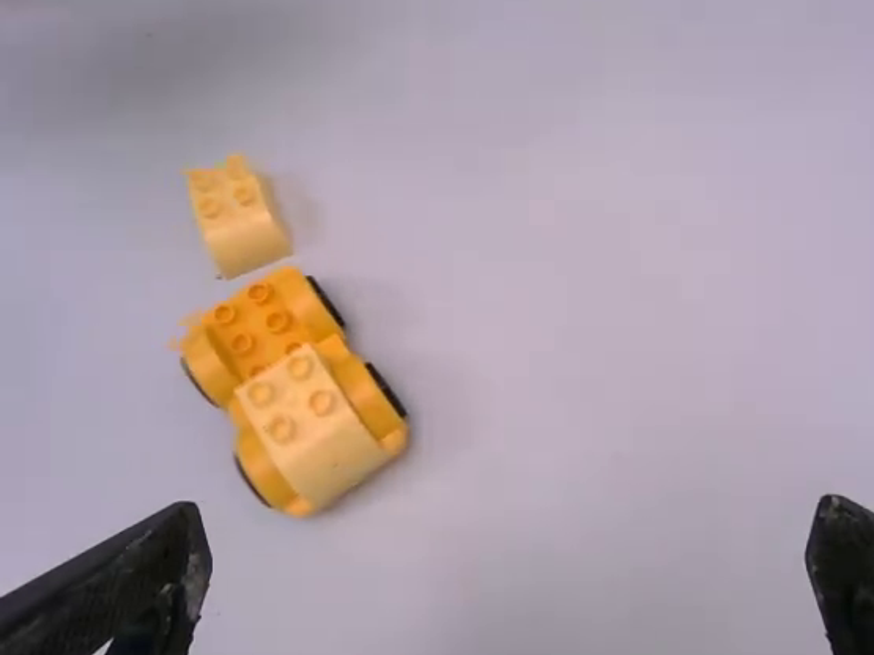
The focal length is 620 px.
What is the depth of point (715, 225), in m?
0.286
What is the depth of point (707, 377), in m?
0.258
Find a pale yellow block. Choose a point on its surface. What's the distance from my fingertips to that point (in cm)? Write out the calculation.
Where the fingertips would meet: at (510, 534), depth ~ 9.5 cm
Pale yellow block: at (320, 446), depth ~ 21.3 cm
Forward = object depth - fingertip depth = 21.3 - 9.5 = 11.8 cm
Right of the fingertips ~ -6.5 cm
Down from the fingertips ~ 1.3 cm
Distance = sqrt(forward**2 + right**2 + down**2) = sqrt(11.8**2 + (-6.5)**2 + 1.3**2) = 13.5 cm
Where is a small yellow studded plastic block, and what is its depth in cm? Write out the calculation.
Location: (246, 238)
Edge pixels: (218, 169), (257, 266)
Size in pixels = sqrt((257 - 218)**2 + (266 - 169)**2) = 105 px
Physical size ~ 5.0 cm
Depth = focal length * physical size / size in pixels = 620 * 5.0 / 105 = 29.5 cm
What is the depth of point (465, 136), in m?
0.311
